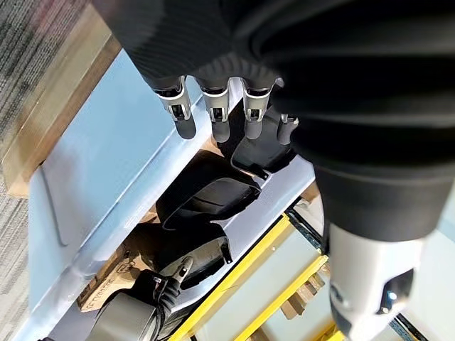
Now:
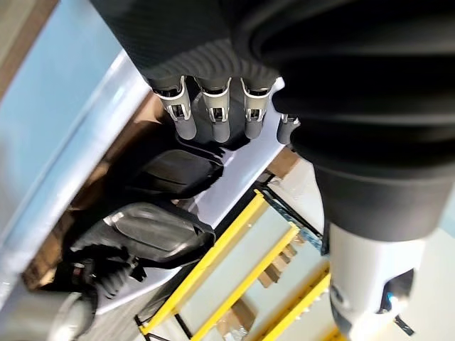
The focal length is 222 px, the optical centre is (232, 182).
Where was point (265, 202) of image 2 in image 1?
[291, 225]
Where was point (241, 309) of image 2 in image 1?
[260, 339]
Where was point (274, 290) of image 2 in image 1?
[297, 322]
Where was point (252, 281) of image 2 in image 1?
[274, 310]
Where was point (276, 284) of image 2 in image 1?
[301, 316]
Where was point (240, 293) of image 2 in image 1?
[261, 322]
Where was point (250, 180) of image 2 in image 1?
[284, 206]
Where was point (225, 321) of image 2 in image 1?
out of view
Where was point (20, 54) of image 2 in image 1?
[90, 82]
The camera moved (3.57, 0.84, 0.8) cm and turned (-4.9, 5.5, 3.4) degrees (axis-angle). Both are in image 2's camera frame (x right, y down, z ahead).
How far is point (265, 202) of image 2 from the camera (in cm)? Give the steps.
Match in image 1: (291, 225)
Lens distortion: small
Without the rotation = (291, 225) rotated by (4.9, -5.5, -3.4) degrees = (270, 202)
Parallax in x = 270 - 265 = 5 px, too small to triangulate
Estimated depth ≈ 149.9 cm
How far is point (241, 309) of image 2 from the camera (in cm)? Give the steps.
Match in image 1: (260, 339)
Lens distortion: small
Without the rotation = (260, 339) rotated by (4.9, -5.5, -3.4) degrees = (246, 310)
Parallax in x = 246 - 241 = 5 px, too small to triangulate
Estimated depth ≈ 142.4 cm
